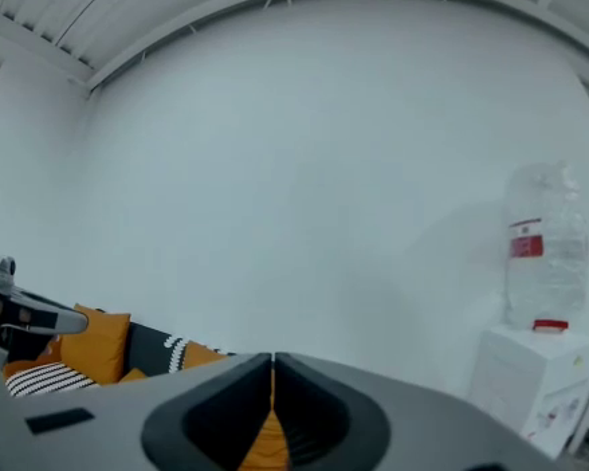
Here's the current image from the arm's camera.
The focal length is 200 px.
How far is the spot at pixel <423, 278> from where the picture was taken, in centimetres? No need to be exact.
Approx. 60 centimetres.
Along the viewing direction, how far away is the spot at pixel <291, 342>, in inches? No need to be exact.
Approx. 26 inches.
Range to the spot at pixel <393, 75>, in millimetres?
Approx. 717 millimetres.
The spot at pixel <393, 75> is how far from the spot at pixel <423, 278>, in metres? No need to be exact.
Approx. 0.83 metres.
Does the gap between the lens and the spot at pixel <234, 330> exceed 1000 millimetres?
No.
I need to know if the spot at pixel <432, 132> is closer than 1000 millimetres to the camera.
Yes.
